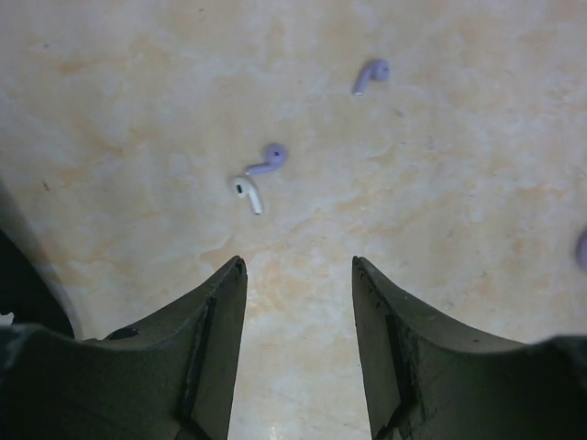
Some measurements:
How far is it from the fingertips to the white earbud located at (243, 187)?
131 mm
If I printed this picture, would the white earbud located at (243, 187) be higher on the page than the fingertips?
yes
